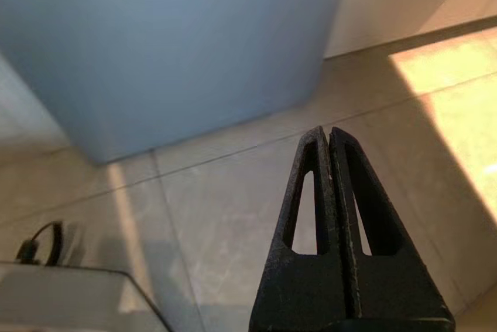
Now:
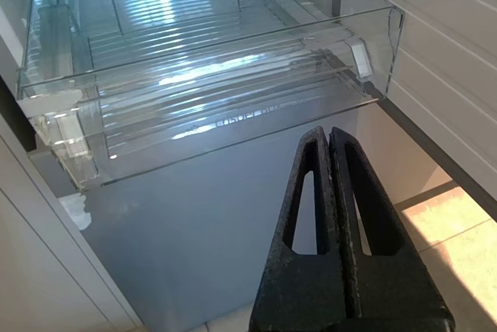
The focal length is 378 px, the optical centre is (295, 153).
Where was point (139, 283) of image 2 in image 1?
[55, 84]
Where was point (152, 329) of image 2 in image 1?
[85, 151]
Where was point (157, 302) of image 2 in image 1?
[84, 115]
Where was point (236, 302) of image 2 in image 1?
[189, 130]
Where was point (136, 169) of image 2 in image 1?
out of view
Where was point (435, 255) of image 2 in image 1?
[418, 107]
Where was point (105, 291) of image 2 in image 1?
[15, 95]
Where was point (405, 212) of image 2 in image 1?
[394, 55]
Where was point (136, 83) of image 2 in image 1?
out of view
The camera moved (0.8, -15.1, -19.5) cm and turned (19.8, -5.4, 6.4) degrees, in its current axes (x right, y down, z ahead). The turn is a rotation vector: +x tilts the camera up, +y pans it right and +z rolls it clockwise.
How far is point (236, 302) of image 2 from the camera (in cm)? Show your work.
Match in image 1: (189, 130)
Lens distortion: small
Without the rotation = (189, 130) rotated by (-19.8, 5.4, -6.4) degrees = (229, 273)
Disparity in y = 273 − 302 = -29 px
Pixels from centre = 273 − 153 = 120 px
Depth = (focal length × move down − pixels from centre × move ahead) / disparity = (378 × (-15.1) − 120 × (-19.5)) / (-29) = (-5707.8 − (-2340)) / (-29) = -3367.8 / (-29) = 116.1 cm
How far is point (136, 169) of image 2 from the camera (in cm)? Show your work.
Match in image 1: out of view, so can't triangulate
Depth by eye ≈ 49.0 cm
